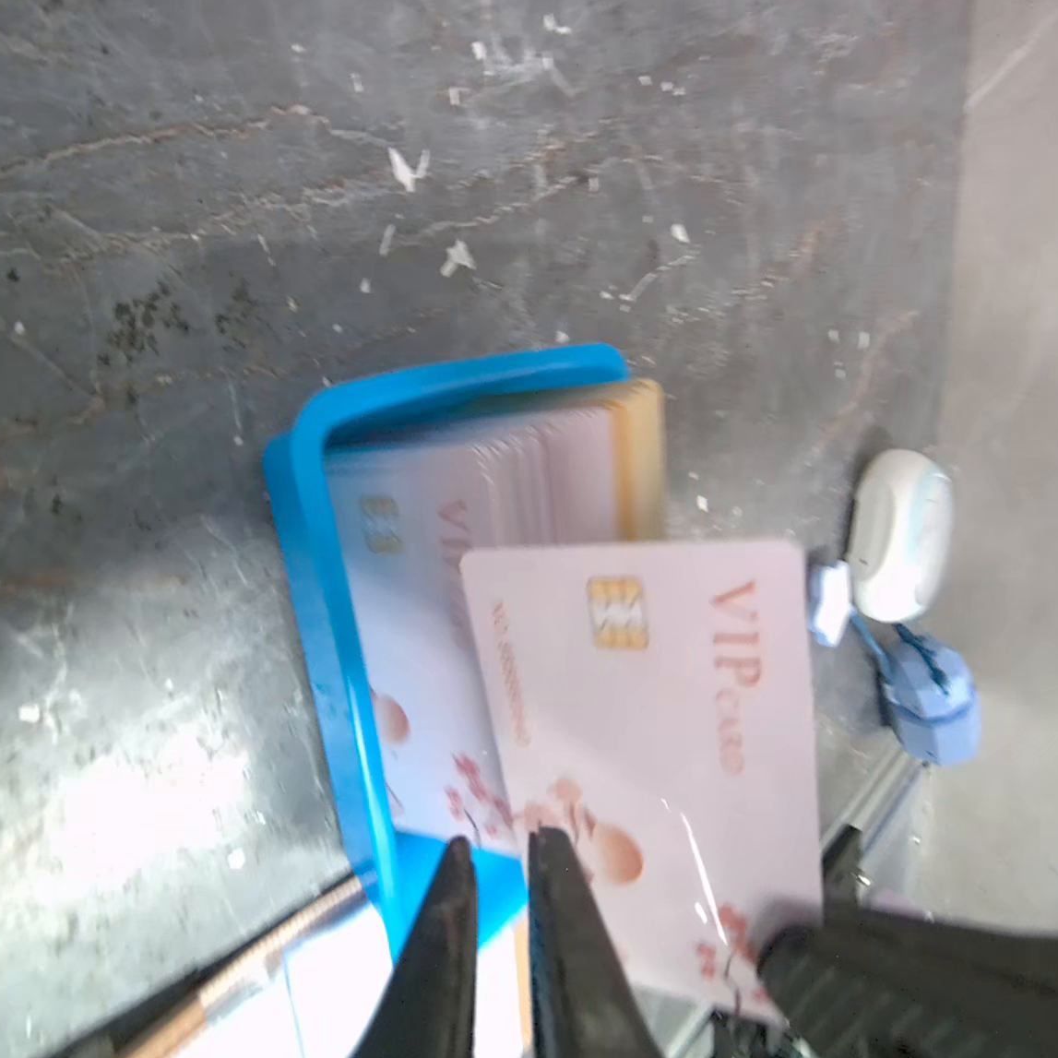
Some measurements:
width (the card at [641, 645]): 5.2 centimeters.
depth of the blue tray at [401, 398]: 11.7 centimeters.
